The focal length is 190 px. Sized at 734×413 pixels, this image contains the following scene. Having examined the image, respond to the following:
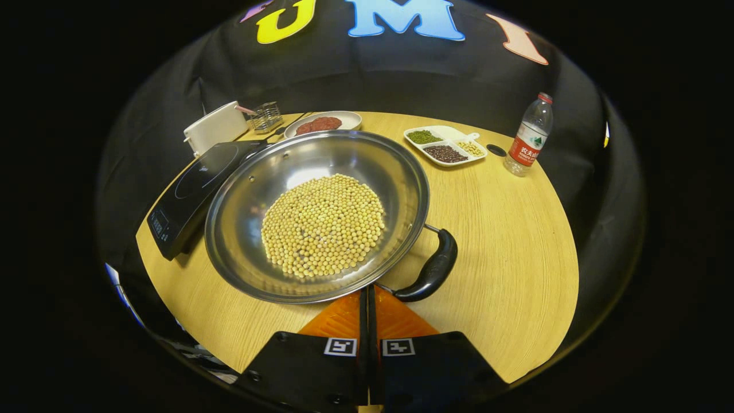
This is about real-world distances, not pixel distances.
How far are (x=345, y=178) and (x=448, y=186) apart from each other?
160 mm

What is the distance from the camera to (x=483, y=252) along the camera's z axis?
0.193m

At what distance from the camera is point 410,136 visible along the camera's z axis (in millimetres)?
352

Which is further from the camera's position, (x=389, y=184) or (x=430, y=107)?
(x=430, y=107)

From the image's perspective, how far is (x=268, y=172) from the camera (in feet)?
0.789

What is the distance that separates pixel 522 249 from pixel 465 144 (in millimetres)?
273

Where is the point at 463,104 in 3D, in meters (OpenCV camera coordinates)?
(0.272, -0.345, 0.391)

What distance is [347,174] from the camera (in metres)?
0.260

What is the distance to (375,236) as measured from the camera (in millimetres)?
202

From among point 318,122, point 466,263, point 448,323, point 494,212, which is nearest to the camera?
point 448,323

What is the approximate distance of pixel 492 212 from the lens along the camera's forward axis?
231 mm

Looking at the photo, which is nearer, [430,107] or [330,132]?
[330,132]

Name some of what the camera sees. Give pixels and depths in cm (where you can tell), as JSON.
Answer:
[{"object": "red-filled plate", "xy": [324, 121], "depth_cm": 39.4}, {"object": "pot", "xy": [318, 212], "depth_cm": 22.6}, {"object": "cooktop", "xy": [195, 190]}]

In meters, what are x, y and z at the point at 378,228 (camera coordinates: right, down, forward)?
(0.012, 0.022, 0.207)

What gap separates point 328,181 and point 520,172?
1.196ft

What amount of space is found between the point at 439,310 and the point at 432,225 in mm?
120

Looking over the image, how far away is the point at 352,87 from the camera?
1.460 feet

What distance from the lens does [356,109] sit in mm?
510
